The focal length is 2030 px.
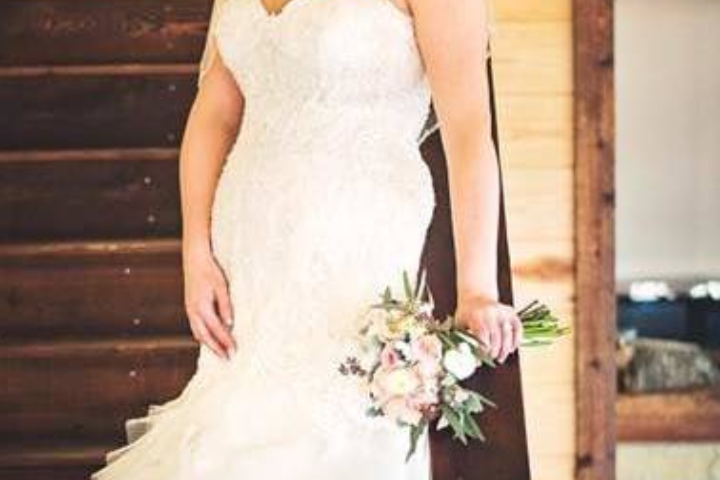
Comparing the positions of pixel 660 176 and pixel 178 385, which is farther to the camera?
pixel 660 176

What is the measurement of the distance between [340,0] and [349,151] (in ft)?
0.69

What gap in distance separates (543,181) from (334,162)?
290cm

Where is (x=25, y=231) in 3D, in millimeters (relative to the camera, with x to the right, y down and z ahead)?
(-769, -20, 4651)

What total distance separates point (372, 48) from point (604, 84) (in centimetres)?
294

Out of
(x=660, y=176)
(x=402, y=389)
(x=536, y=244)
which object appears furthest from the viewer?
(x=660, y=176)

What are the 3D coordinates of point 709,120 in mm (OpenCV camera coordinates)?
(1376, -469, 8035)

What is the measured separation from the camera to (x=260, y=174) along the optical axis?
290 centimetres

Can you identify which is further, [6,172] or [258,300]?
[6,172]

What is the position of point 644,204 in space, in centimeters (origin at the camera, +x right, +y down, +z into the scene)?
(112, -14, 806)

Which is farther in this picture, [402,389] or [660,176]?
[660,176]

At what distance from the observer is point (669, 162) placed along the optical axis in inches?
317

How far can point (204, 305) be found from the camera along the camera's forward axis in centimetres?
298

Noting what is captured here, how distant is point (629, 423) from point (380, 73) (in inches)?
140

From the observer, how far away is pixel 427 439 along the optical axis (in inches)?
100

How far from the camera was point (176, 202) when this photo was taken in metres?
4.62

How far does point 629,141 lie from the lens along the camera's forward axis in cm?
805

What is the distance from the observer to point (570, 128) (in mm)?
5680

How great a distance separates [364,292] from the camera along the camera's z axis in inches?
112

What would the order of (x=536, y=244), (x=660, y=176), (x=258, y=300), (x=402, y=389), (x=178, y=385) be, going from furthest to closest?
(x=660, y=176) → (x=536, y=244) → (x=178, y=385) → (x=258, y=300) → (x=402, y=389)

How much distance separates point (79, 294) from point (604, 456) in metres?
1.89

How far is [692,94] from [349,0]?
5.37m

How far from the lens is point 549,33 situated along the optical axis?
18.6 ft
